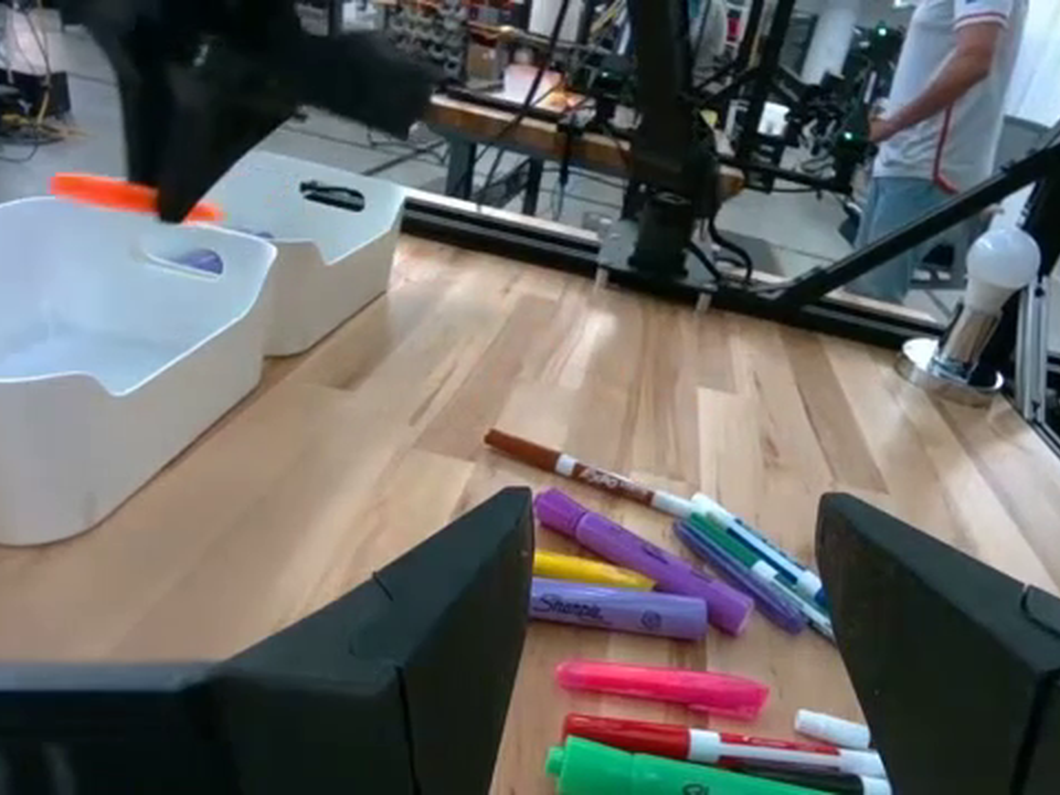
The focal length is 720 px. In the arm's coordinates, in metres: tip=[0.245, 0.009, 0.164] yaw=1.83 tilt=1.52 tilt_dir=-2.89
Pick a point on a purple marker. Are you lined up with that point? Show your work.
Purple marker: at (626, 610)
Going straight down, the gripper lands: below the image
Offset right in the image: about 0.021 m
Offset up in the image: about 0.160 m
Image right, in the arm's axes = (cos(yaw), sin(yaw)) = (cos(1.83), sin(1.83)) = (-0.256, 0.967)
Image up, in the arm's axes = (-sin(yaw), cos(yaw)) = (-0.967, -0.256)
Move = offset right * image right + offset up * image up = 0.021 * (-0.256, 0.967) + 0.160 * (-0.967, -0.256) = (-0.160, -0.021) m
New position = tip + move = (0.245, 0.009) + (-0.160, -0.021) = (0.085, -0.012) m
Distance to move = sqrt((-0.160)^2 + (-0.021)^2) = 0.161 m
Lined up (within 0.02 m)? 0.161 >= 0.02, so no
